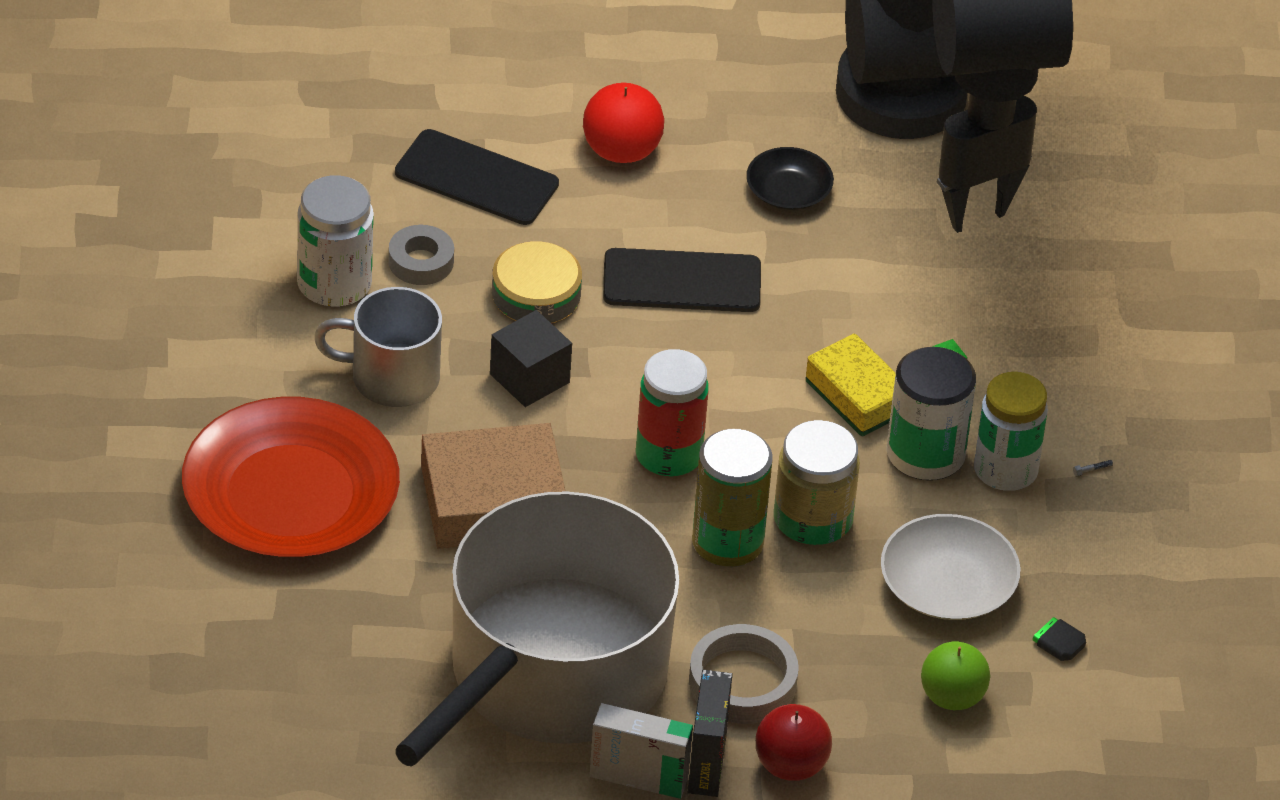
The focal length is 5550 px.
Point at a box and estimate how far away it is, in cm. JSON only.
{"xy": [641, 750], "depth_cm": 483.5}
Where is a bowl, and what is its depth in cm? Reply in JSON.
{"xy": [950, 566], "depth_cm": 506.8}
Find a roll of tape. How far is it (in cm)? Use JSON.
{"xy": [755, 644], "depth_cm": 498.2}
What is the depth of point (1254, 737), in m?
4.951
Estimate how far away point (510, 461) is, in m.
5.075
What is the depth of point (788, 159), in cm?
541.6
